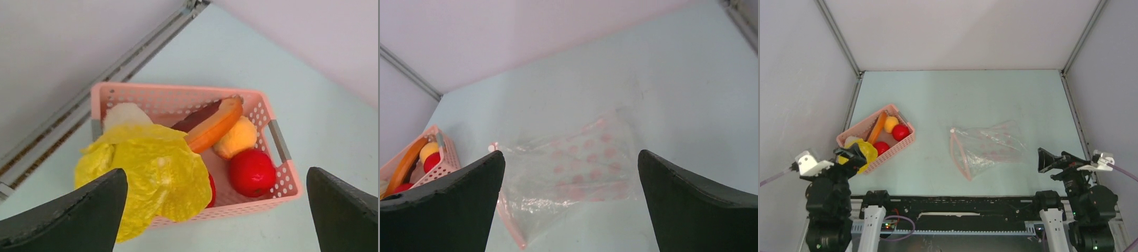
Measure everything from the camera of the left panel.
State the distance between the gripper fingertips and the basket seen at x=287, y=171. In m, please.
The fingertips are 0.357 m from the basket seen at x=287, y=171.
